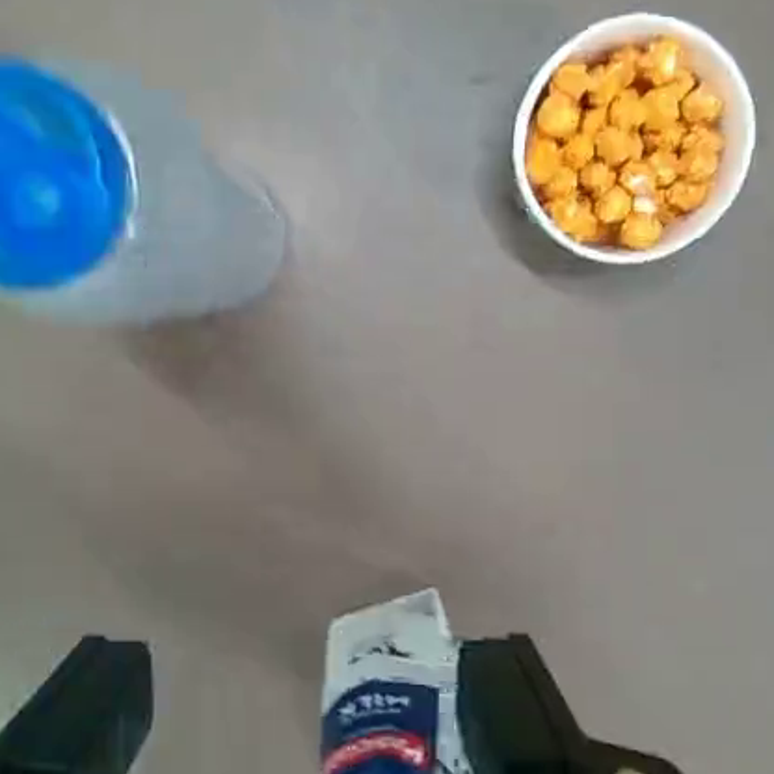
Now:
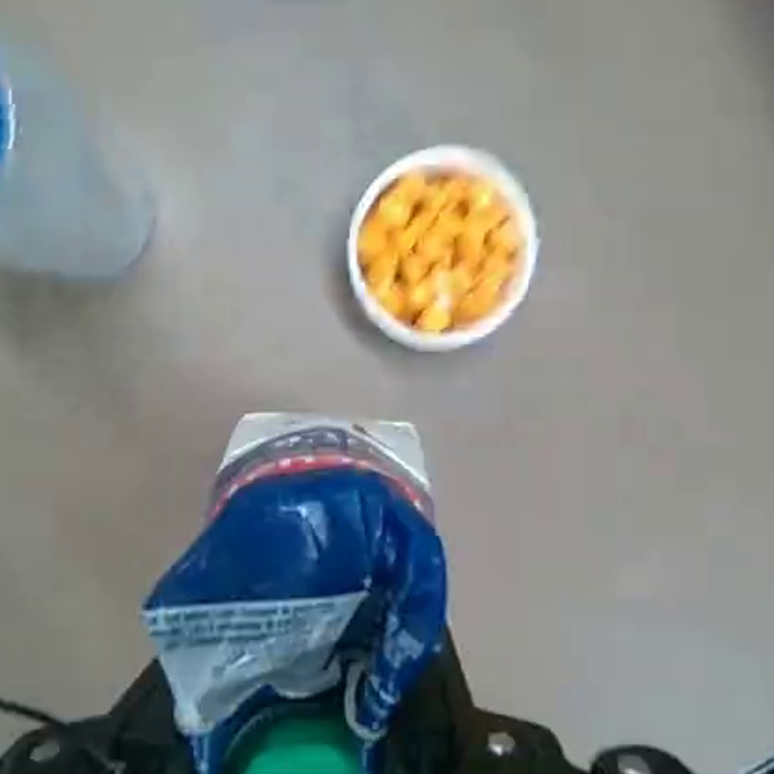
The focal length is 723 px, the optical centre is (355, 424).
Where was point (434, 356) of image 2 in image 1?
[638, 270]
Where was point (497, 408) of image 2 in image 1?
[729, 313]
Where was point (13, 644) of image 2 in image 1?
[263, 691]
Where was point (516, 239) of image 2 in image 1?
[718, 101]
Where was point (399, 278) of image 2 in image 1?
[584, 192]
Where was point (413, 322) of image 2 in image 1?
[614, 241]
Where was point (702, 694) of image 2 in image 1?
out of view
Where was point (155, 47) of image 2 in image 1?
[233, 25]
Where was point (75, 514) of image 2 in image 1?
[288, 549]
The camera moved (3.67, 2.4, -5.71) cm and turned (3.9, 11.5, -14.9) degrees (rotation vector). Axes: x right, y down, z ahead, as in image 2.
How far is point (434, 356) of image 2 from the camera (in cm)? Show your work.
In image 1: (638, 270)
Lens distortion: small
Without the rotation = (638, 270) rotated by (-3.9, -11.5, 14.9) degrees = (502, 382)
Disparity in x = 502 - 434 = 68 px
Pixels from centre = 502 - 355 = 147 px
Depth = (focal length × move right - pixels from centre × move ahead) / disparity = (723 × 3.67 - 147 × (-5.71)) / 68 = (2653.41 - (-839.37)) / 68 = 3492.78 / 68 = 51.4 cm
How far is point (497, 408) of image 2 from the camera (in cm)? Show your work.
In image 1: (729, 313)
Lens distortion: small
Without the rotation = (729, 313) rotated by (-3.9, -11.5, 14.9) degrees = (569, 443)
Disparity in x = 569 - 497 = 72 px
Pixels from centre = 569 - 355 = 214 px
Depth = (focal length × move right - pixels from centre × move ahead) / disparity = (723 × 3.67 - 214 × (-5.71)) / 72 = (2653.41 - (-1221.94)) / 72 = 3875.35 / 72 = 53.8 cm
